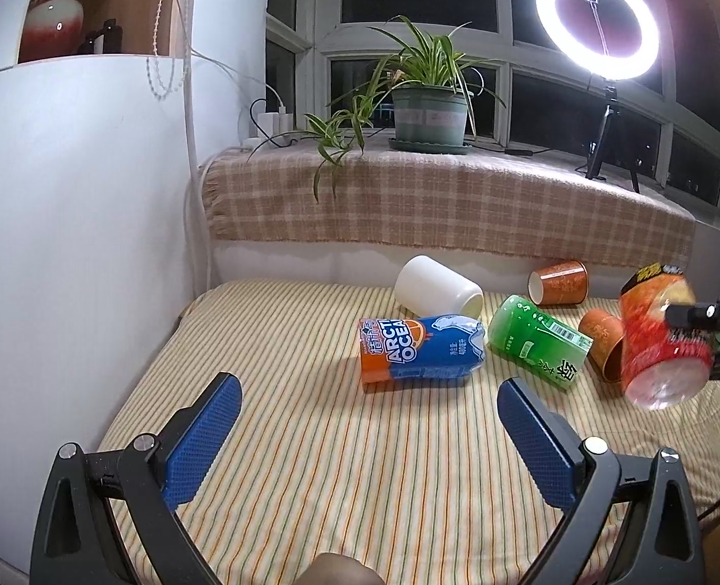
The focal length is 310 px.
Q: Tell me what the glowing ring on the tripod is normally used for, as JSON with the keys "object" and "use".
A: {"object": "ring light", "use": "giving even lighting for photos or videos"}
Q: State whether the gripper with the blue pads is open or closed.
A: Open
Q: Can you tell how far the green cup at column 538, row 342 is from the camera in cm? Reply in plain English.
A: Relative to the camera, the green cup at column 538, row 342 sits at a depth of 28.7 centimeters.
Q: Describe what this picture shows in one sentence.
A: An open gripper with blue pads faces several cups and drink containers lying on a striped cloth, with a potted plant and a lit ring light on a plaid-covered window sill behind them.
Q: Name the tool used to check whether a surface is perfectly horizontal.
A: A spirit level
